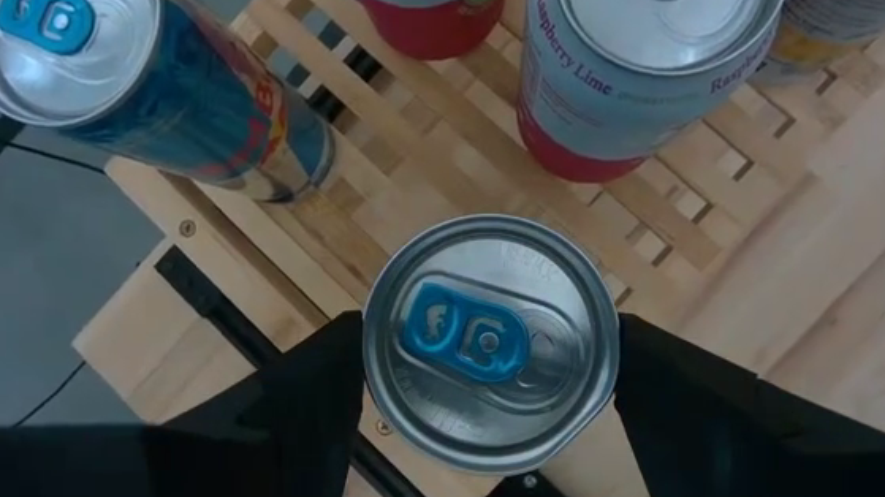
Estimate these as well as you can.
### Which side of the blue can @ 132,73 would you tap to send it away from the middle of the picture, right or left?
right

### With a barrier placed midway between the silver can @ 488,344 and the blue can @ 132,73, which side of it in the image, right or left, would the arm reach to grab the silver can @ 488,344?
right

